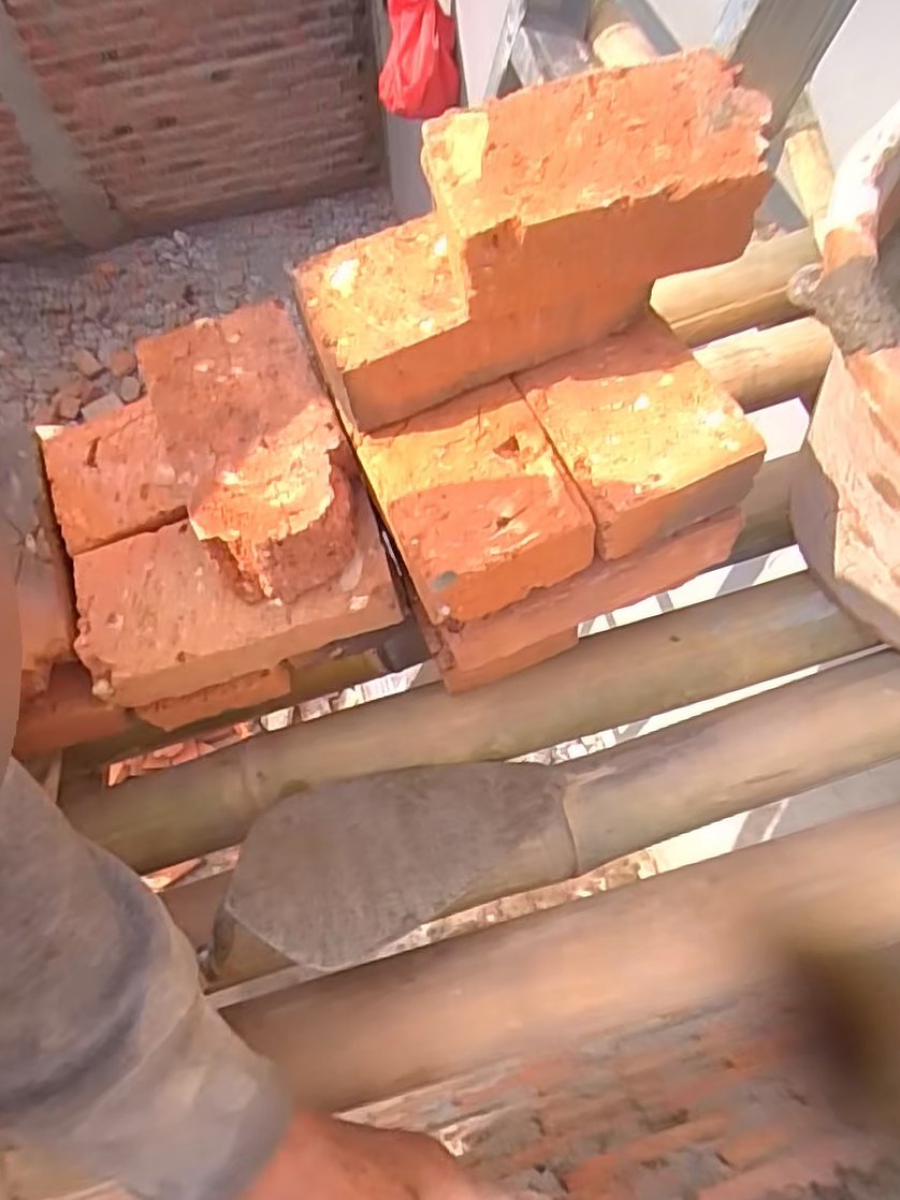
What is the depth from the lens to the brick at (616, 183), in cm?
30.1
